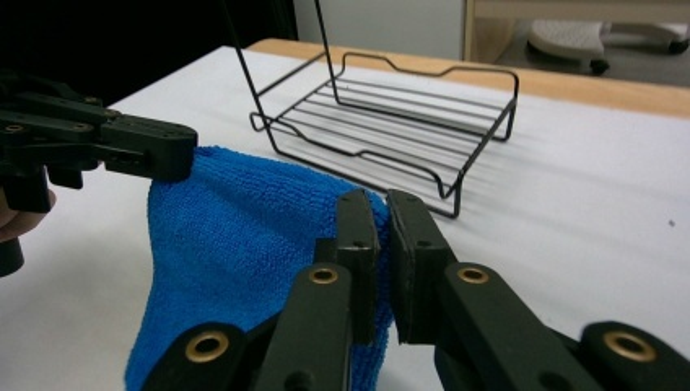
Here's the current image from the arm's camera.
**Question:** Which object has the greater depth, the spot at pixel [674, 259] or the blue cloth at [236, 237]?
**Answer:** the spot at pixel [674, 259]

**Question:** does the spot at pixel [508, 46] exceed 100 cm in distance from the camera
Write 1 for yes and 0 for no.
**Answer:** 1

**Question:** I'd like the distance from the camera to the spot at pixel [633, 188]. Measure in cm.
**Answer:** approx. 25.5 cm

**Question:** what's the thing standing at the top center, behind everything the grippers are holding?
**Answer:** It's a black wire rack.

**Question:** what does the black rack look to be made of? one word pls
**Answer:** Metal

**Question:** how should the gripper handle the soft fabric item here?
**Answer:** Pinch it firmly near an edge or corner and move slowly so it doesn't slip or snag.

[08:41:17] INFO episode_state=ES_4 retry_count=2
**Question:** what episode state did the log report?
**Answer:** The log reported episode state ES_4.

